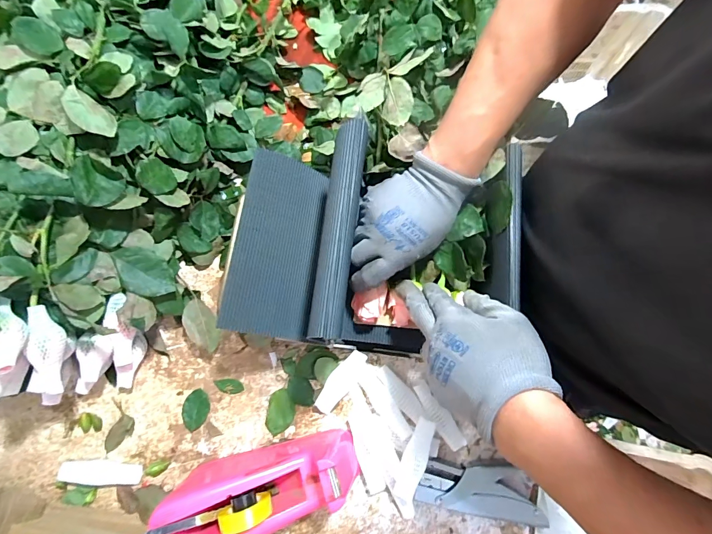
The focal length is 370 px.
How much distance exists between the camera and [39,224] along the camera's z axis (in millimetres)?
383

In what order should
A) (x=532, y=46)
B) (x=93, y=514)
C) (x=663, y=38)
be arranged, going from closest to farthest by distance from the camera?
(x=663, y=38), (x=532, y=46), (x=93, y=514)

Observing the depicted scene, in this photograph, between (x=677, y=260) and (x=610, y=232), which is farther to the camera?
(x=610, y=232)

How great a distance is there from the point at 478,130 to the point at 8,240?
46.0 centimetres

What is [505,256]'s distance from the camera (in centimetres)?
34.3

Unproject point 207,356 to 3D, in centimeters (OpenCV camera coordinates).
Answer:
(-19.4, 11.6, 48.4)

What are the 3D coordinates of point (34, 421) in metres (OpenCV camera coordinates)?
(-0.399, 0.192, 0.461)

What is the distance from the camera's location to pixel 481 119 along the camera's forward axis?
1.100 ft

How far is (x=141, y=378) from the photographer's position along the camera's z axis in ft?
1.559

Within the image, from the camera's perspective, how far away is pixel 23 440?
0.456m

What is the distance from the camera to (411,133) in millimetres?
378

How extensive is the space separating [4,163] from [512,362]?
0.517 m

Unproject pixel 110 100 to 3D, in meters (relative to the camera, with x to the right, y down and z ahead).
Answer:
(-0.287, -0.195, 0.434)

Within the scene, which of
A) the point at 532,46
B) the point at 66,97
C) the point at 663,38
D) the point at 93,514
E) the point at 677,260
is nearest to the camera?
the point at 677,260

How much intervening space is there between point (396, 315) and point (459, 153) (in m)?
0.179

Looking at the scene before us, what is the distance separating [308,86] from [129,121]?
0.852 ft

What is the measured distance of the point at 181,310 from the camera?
46.4cm

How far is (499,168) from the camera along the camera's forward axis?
36.5 cm

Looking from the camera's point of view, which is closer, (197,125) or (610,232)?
(610,232)

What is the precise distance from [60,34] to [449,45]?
47.9 centimetres

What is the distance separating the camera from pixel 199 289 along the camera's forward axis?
50.2 centimetres

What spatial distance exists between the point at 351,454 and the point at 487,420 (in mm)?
212

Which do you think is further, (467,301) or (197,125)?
(197,125)
